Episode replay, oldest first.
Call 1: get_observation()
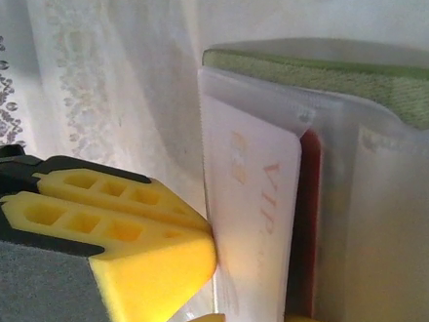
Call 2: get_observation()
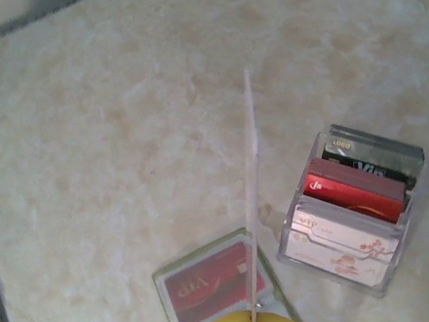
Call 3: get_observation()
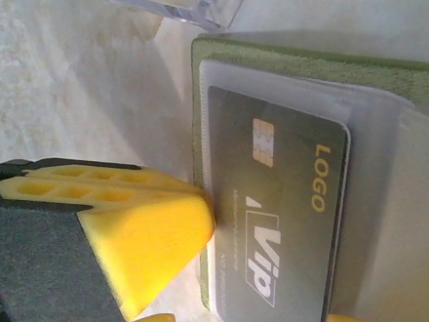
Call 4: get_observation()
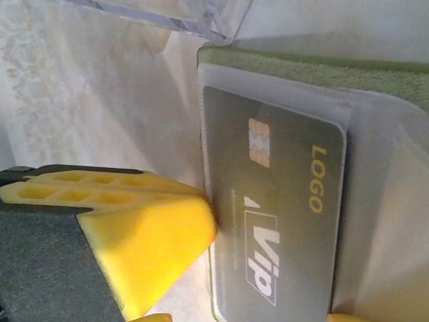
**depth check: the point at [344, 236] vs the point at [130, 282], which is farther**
The point at [130, 282] is farther.

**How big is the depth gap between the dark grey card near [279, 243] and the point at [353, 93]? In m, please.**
Looks like 0.023 m.

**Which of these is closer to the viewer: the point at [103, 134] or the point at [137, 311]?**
The point at [137, 311] is in front.

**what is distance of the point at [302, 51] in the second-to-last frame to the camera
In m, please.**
It's 0.091 m away.

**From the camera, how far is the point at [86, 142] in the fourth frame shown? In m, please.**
The depth is 0.255 m.

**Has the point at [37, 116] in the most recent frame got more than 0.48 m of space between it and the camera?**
no

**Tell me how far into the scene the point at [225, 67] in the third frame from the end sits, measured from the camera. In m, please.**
It's about 0.527 m away.

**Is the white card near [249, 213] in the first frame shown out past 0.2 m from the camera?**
no

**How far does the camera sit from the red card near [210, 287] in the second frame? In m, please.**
Approximately 0.355 m.

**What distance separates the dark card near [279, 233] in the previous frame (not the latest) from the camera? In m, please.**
0.098 m.

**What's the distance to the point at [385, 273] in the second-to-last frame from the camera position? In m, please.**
The point at [385, 273] in the second-to-last frame sits about 0.076 m away.

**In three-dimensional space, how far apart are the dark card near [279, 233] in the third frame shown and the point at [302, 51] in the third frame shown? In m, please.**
My estimate is 0.045 m.

